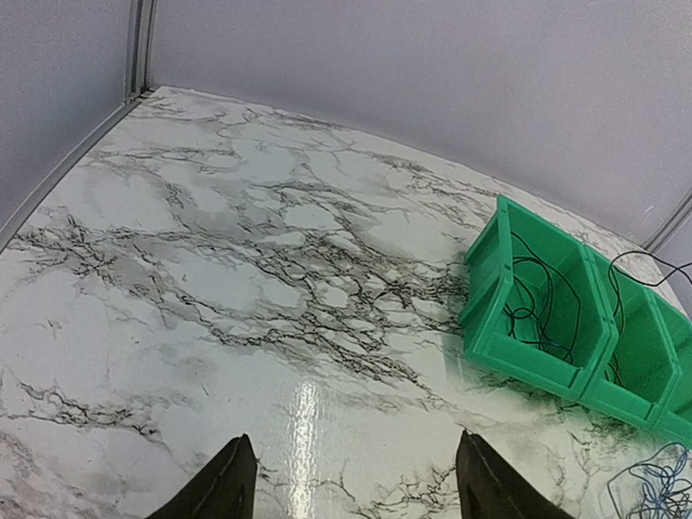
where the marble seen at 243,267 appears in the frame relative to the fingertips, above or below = Above.
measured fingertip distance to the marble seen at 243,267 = 22.0 cm.
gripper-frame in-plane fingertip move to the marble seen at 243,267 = Left: 9.0 cm, down: 3.3 cm.
